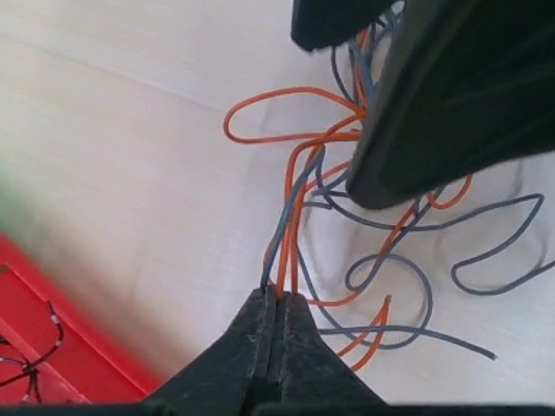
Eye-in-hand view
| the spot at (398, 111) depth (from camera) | 98 millimeters |
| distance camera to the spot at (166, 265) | 256 millimeters |
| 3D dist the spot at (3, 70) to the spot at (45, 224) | 74 millimeters |
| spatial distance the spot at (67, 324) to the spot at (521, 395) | 188 millimeters |
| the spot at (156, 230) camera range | 256 millimeters |
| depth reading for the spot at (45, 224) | 267 millimeters |
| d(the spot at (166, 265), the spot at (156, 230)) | 16 millimeters |
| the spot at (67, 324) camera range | 227 millimeters |
